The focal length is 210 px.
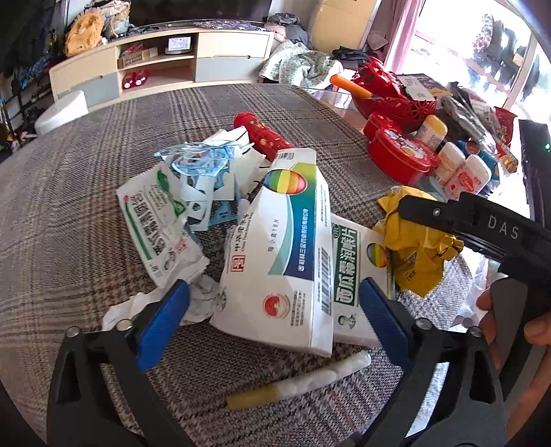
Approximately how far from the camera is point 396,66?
1180mm

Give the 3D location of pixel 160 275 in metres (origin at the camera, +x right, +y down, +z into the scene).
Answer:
(-0.075, 0.036, 0.120)

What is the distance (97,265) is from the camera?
0.124 meters

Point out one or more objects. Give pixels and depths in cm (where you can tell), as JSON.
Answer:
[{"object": "white cardboard medicine box", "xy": [286, 254], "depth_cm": 10.1}, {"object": "torn white wrapper", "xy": [155, 220], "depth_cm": 14.3}, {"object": "grey plaid tablecloth", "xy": [86, 178]}]

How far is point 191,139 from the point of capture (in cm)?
23.2

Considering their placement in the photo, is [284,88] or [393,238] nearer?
[393,238]

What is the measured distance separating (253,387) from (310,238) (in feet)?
0.342

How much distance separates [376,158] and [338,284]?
0.234 meters

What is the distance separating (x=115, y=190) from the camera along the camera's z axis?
0.168 metres

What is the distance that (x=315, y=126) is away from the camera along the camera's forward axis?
0.314 m

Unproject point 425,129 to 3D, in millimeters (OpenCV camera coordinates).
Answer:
(290, -179, 306)

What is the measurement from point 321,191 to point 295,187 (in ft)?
0.065

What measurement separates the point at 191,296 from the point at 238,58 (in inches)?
57.77

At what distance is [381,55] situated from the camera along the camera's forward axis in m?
1.206

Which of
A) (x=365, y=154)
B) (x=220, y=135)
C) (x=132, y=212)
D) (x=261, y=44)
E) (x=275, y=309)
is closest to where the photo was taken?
(x=275, y=309)

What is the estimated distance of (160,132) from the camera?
231 millimetres

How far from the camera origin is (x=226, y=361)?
11.4 centimetres

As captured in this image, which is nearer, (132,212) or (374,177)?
(132,212)
